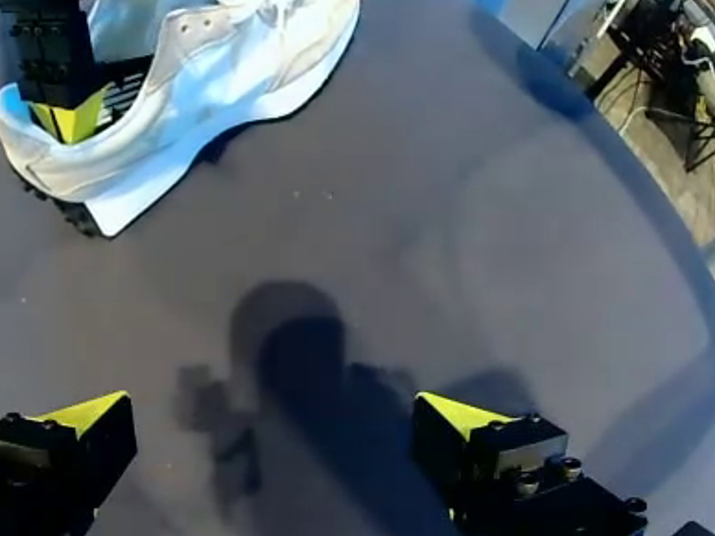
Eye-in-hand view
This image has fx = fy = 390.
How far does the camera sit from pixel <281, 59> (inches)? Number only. 8.8
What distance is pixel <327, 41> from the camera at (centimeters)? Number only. 23.9
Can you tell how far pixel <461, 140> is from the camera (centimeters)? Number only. 28.0
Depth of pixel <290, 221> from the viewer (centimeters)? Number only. 24.7
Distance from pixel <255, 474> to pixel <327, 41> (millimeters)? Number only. 289
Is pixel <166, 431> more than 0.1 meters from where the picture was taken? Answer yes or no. Yes
